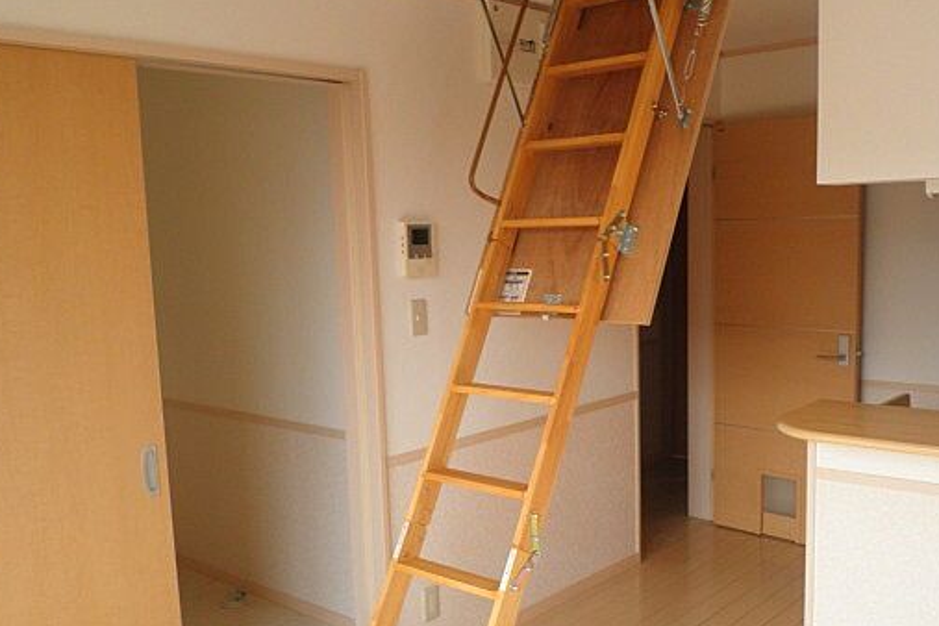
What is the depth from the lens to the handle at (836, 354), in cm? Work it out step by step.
Edge pixels: (816, 355), (856, 354)
Physical span across the view: about 18.0 cm
Span in the image = sqrt((856 - 816)^2 + (355 - 354)^2) = 40 px
Focal length: about 890 px
Depth = focal length * physical span / span in the image = 890 * 18.0 / 40 = 400.5 cm
